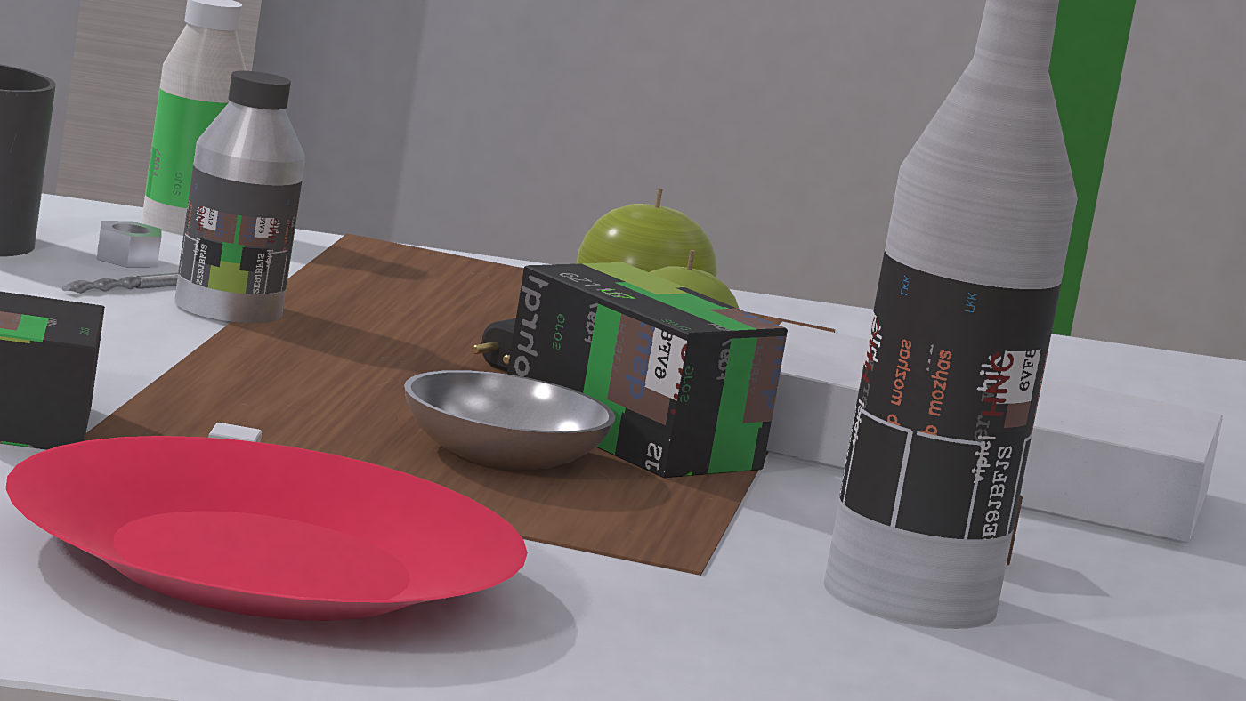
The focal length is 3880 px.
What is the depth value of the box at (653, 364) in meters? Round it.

1.8 m or so.

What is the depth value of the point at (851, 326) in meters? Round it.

2.2 m or so.

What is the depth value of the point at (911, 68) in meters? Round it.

4.9 m or so.

